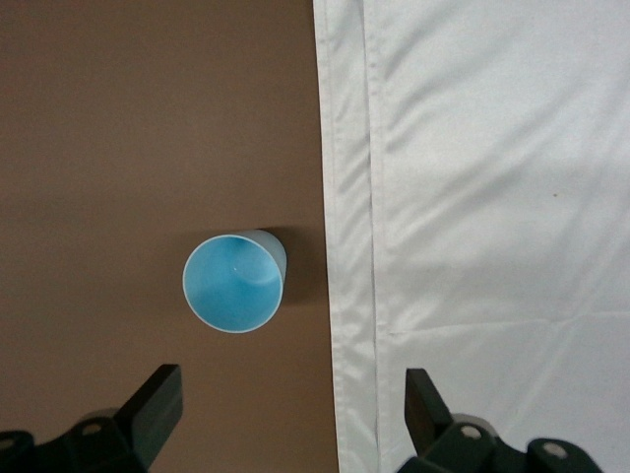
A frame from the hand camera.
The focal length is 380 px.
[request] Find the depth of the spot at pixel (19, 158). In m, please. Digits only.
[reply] 0.360
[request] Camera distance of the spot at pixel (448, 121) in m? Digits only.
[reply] 0.325
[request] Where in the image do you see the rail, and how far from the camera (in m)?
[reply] No rail in view.
